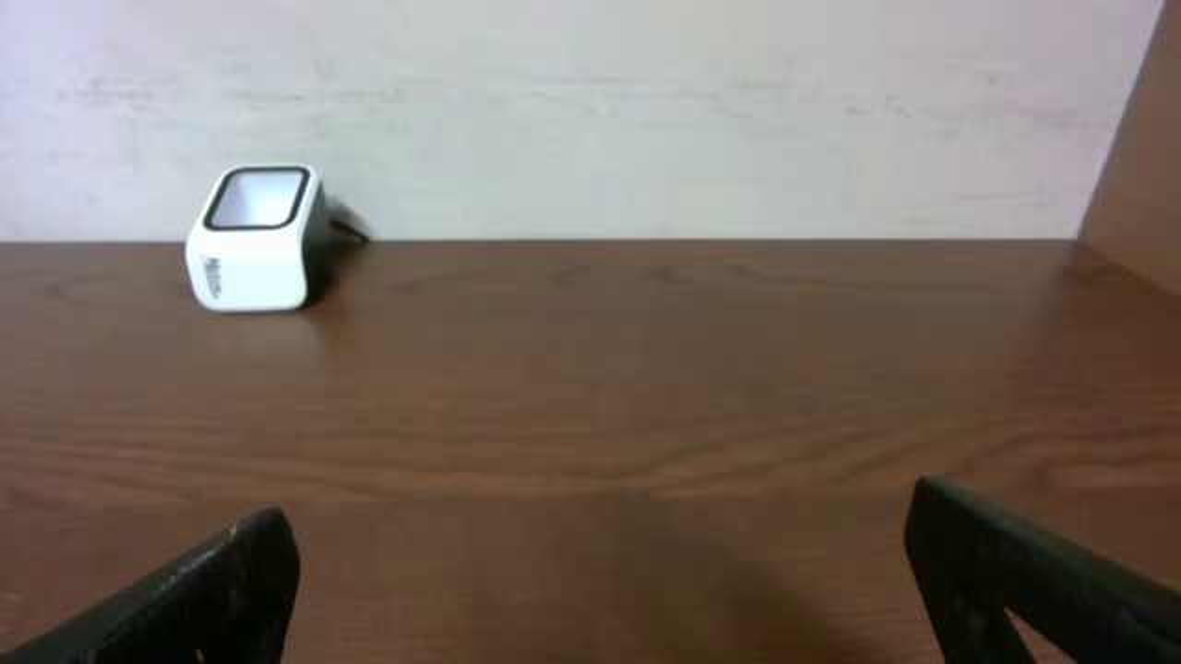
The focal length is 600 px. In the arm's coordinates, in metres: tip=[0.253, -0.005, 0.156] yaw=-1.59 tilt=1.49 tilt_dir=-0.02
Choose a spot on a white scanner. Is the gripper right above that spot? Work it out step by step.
White scanner: at (259, 235)
Going straight down, the gripper lands: below the picture
Error right in the picture ≈ -0.249 m
Error up in the picture ≈ 0.362 m
Picture right, in the arm's axes = (cos(yaw), sin(yaw)) = (cos(-1.59), sin(-1.59)) = (-0.019, -1.000)
Picture up, in the arm's axes = (-sin(yaw), cos(yaw)) = (1.000, -0.019)
Move = error right × picture right + error up × picture up = -0.249 × (-0.019, -1.000) + 0.362 × (1.000, -0.019) = (0.367, 0.242) m
New position = tip + move = (0.253, -0.005) + (0.367, 0.242) = (0.620, 0.237) m
Distance to move = √(0.367² + 0.242²) = 0.440 m
Lined up (within 0.02 m)? 0.440 ≥ 0.02, so no
